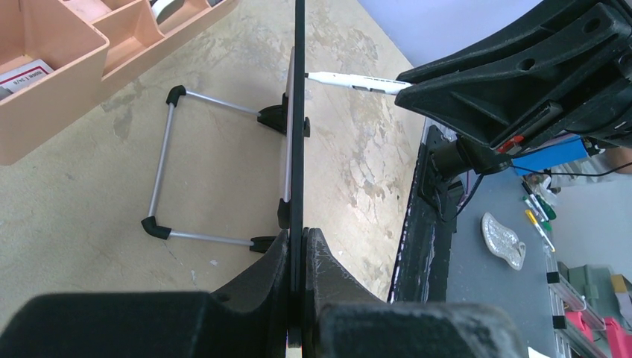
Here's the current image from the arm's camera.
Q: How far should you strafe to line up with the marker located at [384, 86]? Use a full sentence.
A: The side-to-side move that centers the gripper on the marker located at [384, 86] is 5.3 cm right.
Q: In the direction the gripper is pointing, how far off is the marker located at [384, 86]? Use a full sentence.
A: For the fingertips to be even with the marker located at [384, 86], the arm must advance 12.2 cm.
